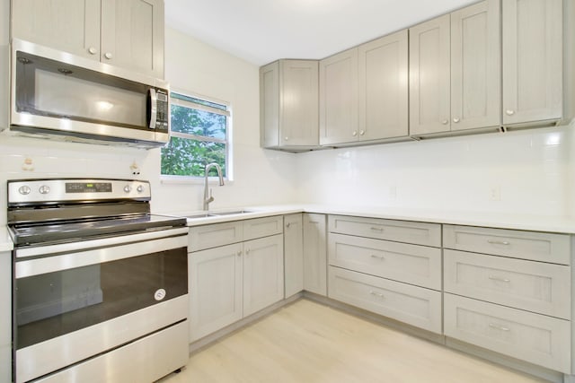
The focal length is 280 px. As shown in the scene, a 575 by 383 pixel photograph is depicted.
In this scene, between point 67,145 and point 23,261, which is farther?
point 67,145

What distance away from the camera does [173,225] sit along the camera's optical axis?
5.38 feet

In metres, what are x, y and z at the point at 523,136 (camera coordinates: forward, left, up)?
(2.06, -1.73, 0.40)

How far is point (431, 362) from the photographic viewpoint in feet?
5.74

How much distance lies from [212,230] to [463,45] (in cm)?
223

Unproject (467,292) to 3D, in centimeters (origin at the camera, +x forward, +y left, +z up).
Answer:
(179, -115, -65)

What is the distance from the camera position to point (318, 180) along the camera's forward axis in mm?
3295

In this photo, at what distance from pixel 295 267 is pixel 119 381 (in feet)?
4.97

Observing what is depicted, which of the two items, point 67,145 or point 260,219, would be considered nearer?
point 67,145

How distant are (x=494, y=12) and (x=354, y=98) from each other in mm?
1112

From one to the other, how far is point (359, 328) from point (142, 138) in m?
2.05

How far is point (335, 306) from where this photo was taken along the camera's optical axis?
99.5 inches

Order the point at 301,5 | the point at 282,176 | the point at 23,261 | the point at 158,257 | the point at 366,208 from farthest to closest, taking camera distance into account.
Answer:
the point at 282,176, the point at 366,208, the point at 301,5, the point at 158,257, the point at 23,261

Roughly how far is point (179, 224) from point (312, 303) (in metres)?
1.55

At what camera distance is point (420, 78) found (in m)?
2.23

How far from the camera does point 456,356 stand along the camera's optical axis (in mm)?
1811

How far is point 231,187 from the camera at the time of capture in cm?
277

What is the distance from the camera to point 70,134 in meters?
1.50

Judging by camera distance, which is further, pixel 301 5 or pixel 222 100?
pixel 222 100

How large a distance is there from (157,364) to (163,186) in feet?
4.04

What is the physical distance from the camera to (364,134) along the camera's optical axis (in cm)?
255

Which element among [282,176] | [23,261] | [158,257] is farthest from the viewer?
[282,176]

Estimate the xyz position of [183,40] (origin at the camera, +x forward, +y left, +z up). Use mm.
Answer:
(2367, 874, 1271)
